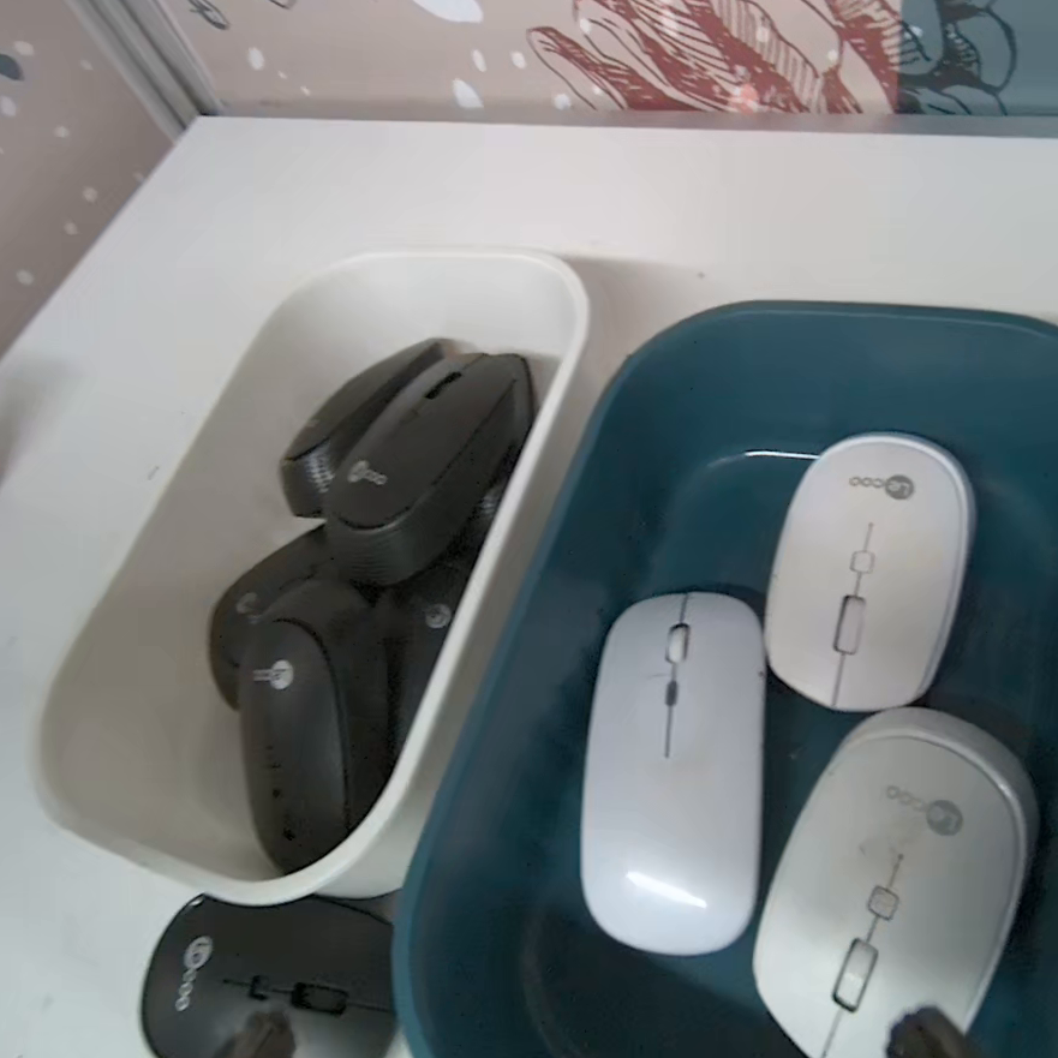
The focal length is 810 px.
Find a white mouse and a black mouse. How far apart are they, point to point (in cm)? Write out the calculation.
White mouse: at (683, 665), depth ≈ 26.7 cm
Black mouse: at (315, 661), depth ≈ 27.1 cm
Gap in the image plane ≈ 12.3 cm
Depth gap = 27.1 - 26.7 = 0.4 cm
Distance = √(gap in the image plane² + depth gap²) = √(12.3² + 0.4²) = 12.3 cm
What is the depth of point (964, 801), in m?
0.218
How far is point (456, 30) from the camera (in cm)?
51.0
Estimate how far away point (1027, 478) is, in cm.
26.6
